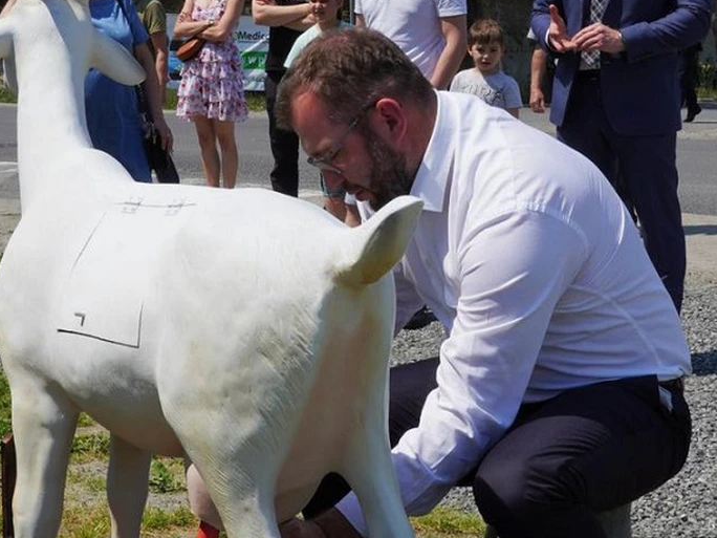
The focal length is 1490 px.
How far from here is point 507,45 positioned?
27970 millimetres

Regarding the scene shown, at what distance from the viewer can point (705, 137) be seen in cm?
1821

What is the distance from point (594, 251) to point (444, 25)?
15.4ft

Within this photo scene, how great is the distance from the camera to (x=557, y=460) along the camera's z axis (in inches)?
123

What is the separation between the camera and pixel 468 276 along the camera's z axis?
3.16 m

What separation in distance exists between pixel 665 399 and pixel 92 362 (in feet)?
4.21

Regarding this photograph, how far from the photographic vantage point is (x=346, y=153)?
3.19 m

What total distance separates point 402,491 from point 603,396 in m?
0.49

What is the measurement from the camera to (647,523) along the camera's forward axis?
179 inches

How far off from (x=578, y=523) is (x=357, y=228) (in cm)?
92

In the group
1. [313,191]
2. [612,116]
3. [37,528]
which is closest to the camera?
[37,528]

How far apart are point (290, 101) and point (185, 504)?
6.37 feet

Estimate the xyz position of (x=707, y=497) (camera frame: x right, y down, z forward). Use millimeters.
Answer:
(1113, 730, 4739)

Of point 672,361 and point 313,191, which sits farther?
point 313,191

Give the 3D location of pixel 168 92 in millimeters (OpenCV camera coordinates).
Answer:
(-3131, -2898, 24481)

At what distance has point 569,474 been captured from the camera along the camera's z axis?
311cm

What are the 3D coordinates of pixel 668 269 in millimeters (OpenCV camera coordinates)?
(1290, 0, 6186)

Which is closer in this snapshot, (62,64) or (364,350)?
(364,350)

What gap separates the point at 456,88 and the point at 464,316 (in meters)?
6.09

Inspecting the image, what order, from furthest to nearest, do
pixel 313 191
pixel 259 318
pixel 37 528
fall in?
pixel 313 191
pixel 37 528
pixel 259 318

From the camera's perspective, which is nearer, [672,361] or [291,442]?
[291,442]

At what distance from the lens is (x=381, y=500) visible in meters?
2.81

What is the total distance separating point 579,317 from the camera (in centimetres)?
326
